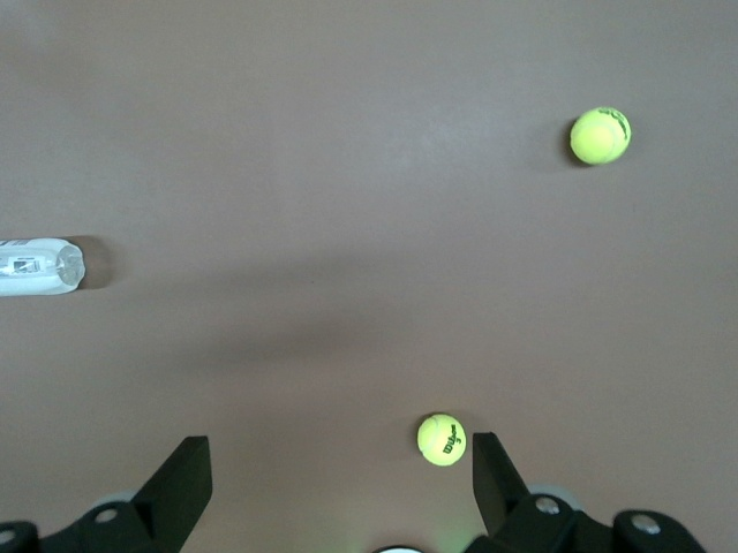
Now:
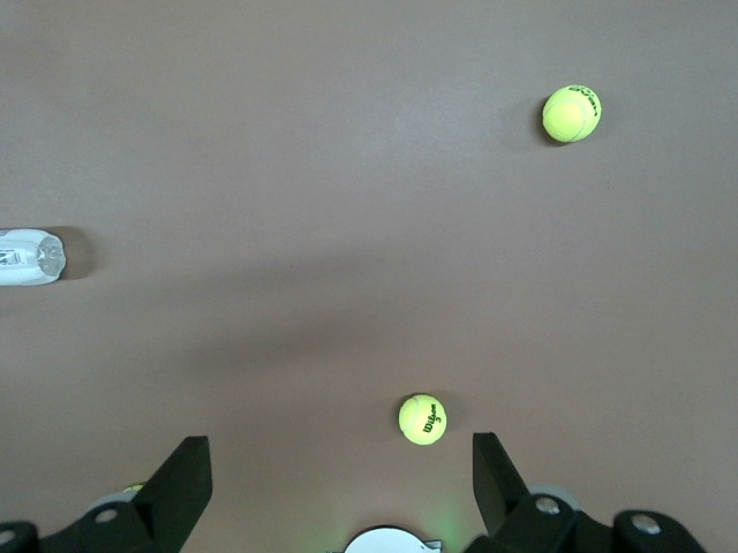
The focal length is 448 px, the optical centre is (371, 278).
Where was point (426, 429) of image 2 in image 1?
[445, 450]
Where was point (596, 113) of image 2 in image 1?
[626, 136]
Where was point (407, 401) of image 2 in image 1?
[426, 420]
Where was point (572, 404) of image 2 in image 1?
[592, 427]
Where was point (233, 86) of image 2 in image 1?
[260, 101]
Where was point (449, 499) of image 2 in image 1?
[464, 520]
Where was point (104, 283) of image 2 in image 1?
[123, 294]
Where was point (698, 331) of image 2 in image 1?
[721, 356]
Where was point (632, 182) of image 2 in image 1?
[658, 205]
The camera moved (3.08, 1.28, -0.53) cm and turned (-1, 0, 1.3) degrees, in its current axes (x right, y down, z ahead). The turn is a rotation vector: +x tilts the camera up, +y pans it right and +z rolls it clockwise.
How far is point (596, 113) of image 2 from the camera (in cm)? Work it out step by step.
Same point in image 1: (626, 136)
Lens distortion: small
Corrected for the turn = (626, 136) rotated by (1, 0, -1.3) degrees = (624, 122)
Disparity in x = 624 - 596 = 28 px
Pixels from centre = 624 - 371 = 253 px
Depth = (focal length · move right - pixels from centre · move ahead) / disparity = (448 · 3.08 - 253 · (-0.53)) / 28 = (1379.84 - (-134.09)) / 28 = 1513.93 / 28 = 54.1 cm
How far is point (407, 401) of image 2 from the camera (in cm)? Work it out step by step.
Same point in image 1: (426, 420)
Lens distortion: small
Corrected for the turn = (426, 420) rotated by (1, 0, -1.3) degrees = (429, 410)
Disparity in x = 429 - 407 = 22 px
Pixels from centre = 429 - 371 = 58 px
Depth = (focal length · move right - pixels from centre · move ahead) / disparity = (448 · 3.08 - 58 · (-0.53)) / 22 = (1379.84 - (-30.74)) / 22 = 1410.58 / 22 = 64.1 cm
